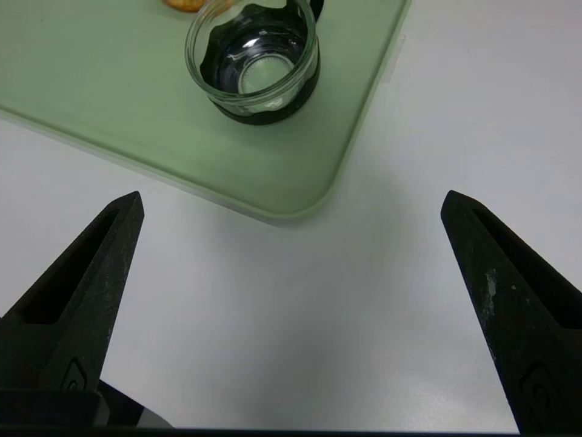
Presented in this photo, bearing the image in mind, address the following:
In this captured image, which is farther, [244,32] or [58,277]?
[244,32]

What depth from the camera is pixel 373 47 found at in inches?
10.32

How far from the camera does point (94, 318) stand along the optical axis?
81mm

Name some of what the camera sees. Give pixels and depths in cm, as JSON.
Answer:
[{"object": "dish", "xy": [254, 58], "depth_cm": 27.0}]

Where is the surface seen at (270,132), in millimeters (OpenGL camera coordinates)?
(-14, 58, -263)

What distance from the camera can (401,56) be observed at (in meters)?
0.259

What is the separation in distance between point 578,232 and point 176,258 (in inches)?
9.22

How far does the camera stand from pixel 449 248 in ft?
0.762

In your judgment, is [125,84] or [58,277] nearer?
[58,277]

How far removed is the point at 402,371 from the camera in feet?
0.735

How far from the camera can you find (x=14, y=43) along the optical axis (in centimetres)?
31.9

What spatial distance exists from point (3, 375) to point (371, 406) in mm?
204

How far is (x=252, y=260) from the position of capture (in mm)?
250

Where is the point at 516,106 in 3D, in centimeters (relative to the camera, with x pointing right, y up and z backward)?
(13.1, 6.6, -24.1)

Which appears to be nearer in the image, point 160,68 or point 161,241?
point 161,241

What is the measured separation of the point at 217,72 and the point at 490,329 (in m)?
0.217

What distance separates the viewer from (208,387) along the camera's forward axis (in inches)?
9.43

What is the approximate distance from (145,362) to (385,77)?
0.794ft
